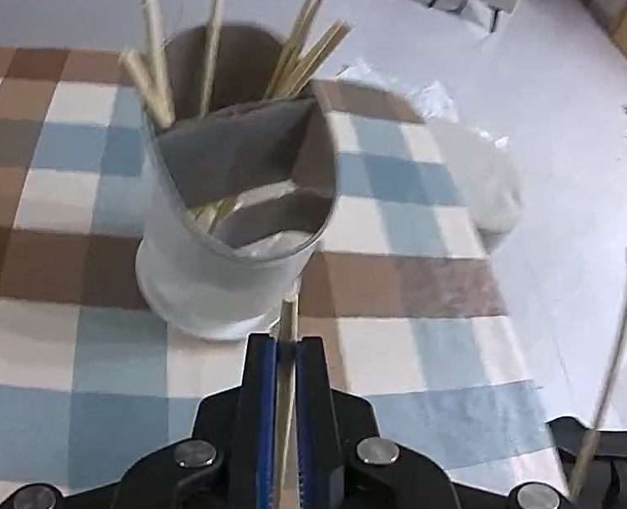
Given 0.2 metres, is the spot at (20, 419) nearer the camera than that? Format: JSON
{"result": false}
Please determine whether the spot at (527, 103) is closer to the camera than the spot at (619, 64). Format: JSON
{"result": true}
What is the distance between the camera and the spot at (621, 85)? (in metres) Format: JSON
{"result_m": 2.09}
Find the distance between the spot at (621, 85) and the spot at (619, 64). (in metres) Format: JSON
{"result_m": 0.37}
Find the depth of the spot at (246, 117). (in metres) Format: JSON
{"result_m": 0.27}
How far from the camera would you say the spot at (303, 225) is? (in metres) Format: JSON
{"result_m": 0.30}
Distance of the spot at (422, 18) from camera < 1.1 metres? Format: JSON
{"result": false}
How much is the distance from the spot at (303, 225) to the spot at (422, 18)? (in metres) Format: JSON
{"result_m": 1.68}
